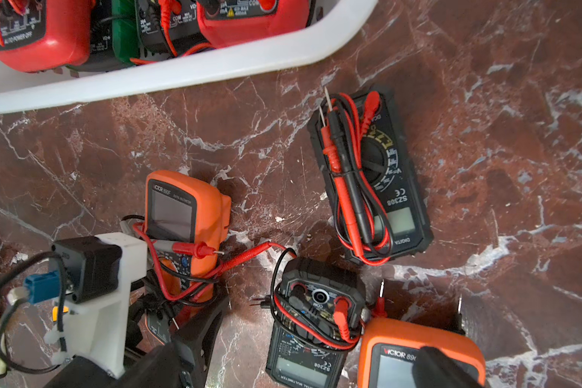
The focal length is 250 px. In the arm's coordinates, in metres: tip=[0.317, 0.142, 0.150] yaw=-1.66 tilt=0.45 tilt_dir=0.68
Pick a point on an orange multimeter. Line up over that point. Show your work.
Orange multimeter: pixel (185, 216)
Where the gripper would land: (346, 249)
Error right in the image ~ -0.126 m
Error up in the image ~ 0.030 m
Image right, in the arm's axes = (cos(yaw), sin(yaw)) = (cos(-1.66), sin(-1.66)) = (-0.089, -0.996)
Image up, in the arm's axes = (-sin(yaw), cos(yaw)) = (0.996, -0.089)
Move = error right * image right + error up * image up = -0.126 * (-0.089, -0.996) + 0.030 * (0.996, -0.089) = (0.041, 0.123) m
New position = tip + move = (0.317, 0.142) + (0.041, 0.123) = (0.358, 0.265) m
Length of the move = sqrt(0.041**2 + 0.123**2) = 0.130 m
Lined up before the move (within 0.02 m)? 0.130 >= 0.02, so no
